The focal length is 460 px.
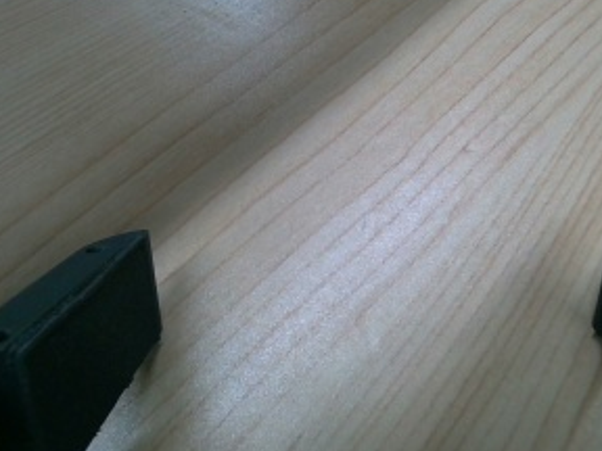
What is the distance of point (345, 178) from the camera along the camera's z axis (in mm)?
128

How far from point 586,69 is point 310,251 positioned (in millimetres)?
112

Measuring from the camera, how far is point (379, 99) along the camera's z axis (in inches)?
5.50

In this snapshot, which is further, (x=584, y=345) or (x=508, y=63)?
(x=508, y=63)

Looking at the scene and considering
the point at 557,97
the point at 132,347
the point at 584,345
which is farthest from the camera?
the point at 557,97

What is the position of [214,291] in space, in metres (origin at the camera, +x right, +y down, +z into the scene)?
(-0.022, 0.017, 0.117)

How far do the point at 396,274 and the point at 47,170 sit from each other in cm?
10.5

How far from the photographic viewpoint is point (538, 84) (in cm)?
14.1

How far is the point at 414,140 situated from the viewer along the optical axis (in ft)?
0.43

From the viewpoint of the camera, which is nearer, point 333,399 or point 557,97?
point 333,399

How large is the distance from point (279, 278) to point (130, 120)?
72 mm

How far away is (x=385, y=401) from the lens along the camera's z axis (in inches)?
4.01

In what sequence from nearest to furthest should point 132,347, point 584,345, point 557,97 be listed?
point 132,347, point 584,345, point 557,97

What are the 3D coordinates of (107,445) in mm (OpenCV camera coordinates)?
(-36, 42, 88)

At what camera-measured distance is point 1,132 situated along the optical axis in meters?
0.14

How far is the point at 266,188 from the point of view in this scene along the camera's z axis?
0.13m

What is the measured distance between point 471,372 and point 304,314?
0.137 ft

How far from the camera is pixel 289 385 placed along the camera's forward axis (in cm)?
10.5

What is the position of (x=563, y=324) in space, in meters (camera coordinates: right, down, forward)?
(0.065, 0.025, 0.108)

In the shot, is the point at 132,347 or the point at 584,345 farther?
the point at 584,345

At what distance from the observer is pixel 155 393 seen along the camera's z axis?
96mm

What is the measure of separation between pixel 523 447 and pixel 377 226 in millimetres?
61

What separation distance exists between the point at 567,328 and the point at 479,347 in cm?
2.3
